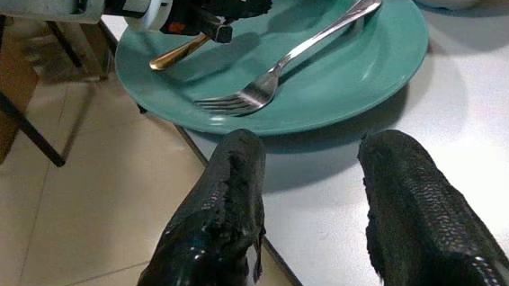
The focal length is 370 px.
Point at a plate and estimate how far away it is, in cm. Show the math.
Position in the image: (361, 64)
Opposite edges: (137, 102), (424, 22)
Span in pixels = √((424 − 137)² + (102 − 22)²) = 298 px
Actual span ≈ 20.6 cm
Depth = focal length × actual span ÷ span in pixels = 370 × 20.6 ÷ 298 = 25.6 cm
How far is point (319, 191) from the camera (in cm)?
20.6
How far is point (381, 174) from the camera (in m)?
0.082
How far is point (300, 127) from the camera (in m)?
0.199
